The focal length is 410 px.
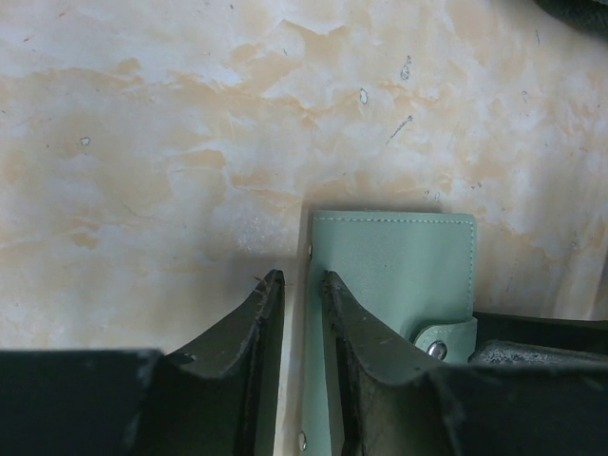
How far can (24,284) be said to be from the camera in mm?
117

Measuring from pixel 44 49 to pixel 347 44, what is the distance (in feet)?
0.337

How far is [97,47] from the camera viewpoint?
0.393ft

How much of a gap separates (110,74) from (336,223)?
3.50 inches

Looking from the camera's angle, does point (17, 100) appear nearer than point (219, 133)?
Yes

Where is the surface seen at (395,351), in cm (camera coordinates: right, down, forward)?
(1.7, 2.3, 7.7)

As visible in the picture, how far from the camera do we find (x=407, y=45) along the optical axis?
0.564 ft

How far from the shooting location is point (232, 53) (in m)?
0.138

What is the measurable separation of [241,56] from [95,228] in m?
0.074

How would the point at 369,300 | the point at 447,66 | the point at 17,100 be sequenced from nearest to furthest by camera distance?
1. the point at 17,100
2. the point at 369,300
3. the point at 447,66

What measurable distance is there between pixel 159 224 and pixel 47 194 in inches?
1.27

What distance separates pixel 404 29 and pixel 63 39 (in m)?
0.127

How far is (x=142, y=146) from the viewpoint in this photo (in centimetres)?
12.8

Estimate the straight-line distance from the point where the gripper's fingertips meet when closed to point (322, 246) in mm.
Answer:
15

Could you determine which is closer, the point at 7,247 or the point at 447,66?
the point at 7,247

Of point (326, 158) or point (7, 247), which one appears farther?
point (326, 158)

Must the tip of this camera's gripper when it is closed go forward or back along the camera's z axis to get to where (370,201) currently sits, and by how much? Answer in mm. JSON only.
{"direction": "forward", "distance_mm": 22}

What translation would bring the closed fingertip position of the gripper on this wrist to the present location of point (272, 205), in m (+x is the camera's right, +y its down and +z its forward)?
(-0.010, -0.027, 0.001)

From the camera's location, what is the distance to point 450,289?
0.567 ft

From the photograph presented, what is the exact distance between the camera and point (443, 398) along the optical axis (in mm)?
31

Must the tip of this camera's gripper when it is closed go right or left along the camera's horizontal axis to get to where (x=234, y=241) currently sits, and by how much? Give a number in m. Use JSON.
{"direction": "left", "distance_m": 0.023}

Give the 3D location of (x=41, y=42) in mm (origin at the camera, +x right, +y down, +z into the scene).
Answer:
(-74, -52, 113)

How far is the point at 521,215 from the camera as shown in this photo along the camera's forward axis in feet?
0.712

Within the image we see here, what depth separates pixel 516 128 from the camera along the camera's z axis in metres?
0.209

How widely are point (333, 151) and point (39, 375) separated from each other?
0.139 metres

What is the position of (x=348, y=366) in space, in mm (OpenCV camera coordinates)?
(7, 23, 68)

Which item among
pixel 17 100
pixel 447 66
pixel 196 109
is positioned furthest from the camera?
pixel 447 66
